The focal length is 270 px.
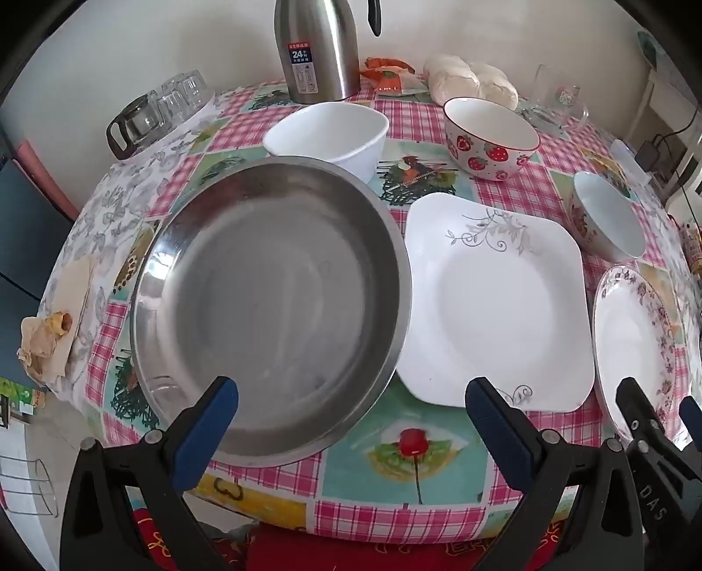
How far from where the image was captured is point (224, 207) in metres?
0.213

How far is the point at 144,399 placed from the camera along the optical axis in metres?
0.182

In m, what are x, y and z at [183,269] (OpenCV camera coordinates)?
(-0.152, -0.030, 0.211)

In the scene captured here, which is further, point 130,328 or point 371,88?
point 371,88

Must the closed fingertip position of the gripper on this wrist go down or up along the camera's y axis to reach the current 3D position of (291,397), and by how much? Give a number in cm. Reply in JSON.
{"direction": "down", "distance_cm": 3.0}

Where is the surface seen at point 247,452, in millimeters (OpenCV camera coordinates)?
(-66, 96, 144)

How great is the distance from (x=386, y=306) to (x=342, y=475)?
0.116m

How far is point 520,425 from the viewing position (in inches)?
2.60

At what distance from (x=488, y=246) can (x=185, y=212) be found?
272 millimetres

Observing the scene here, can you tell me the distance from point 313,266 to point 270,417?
114 millimetres

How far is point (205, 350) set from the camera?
7.51 inches

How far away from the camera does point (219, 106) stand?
40.2 centimetres

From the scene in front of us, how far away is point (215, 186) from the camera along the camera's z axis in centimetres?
20.1

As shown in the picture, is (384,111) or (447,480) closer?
(447,480)

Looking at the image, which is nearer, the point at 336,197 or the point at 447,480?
the point at 447,480

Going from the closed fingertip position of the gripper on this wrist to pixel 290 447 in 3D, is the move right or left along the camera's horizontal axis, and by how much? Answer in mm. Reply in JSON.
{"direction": "left", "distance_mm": 35}

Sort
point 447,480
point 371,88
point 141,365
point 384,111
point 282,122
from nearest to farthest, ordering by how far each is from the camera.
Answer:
point 447,480
point 141,365
point 282,122
point 384,111
point 371,88

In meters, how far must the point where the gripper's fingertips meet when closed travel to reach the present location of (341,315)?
0.059

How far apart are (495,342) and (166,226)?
0.967ft

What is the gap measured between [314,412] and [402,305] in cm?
8.7

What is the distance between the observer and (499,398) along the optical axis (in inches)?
3.18

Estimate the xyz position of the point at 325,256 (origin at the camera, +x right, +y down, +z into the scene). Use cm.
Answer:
(-1.8, -3.4, 19.7)

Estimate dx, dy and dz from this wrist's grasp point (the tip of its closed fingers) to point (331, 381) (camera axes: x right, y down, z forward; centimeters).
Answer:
(-1.2, 1.7, 3.9)

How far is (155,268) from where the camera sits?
197 mm

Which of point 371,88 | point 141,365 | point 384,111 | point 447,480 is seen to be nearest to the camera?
point 447,480

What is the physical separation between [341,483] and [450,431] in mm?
82

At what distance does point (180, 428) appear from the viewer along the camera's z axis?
0.067 metres
